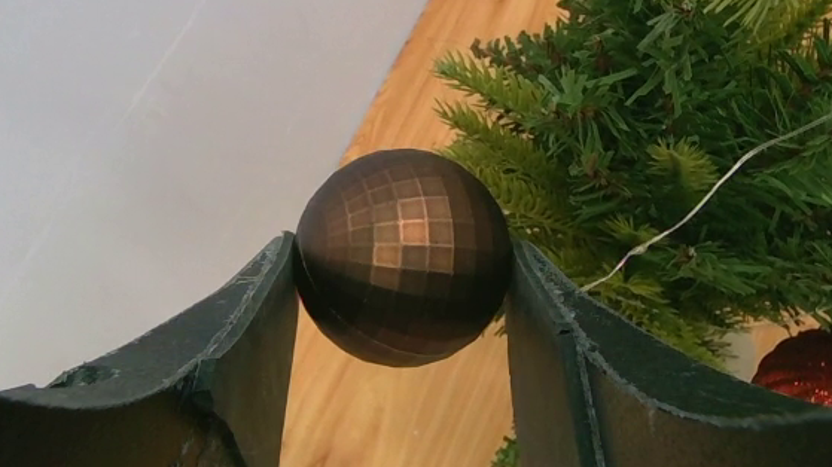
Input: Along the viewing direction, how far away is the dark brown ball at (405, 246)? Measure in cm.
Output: Approximately 12.4 centimeters
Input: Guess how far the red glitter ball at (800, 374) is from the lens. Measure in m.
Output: Approximately 0.202 meters
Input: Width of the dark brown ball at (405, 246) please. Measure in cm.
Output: Approximately 4.3 centimeters
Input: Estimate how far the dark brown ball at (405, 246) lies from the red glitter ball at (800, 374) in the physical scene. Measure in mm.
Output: Approximately 154 millimeters
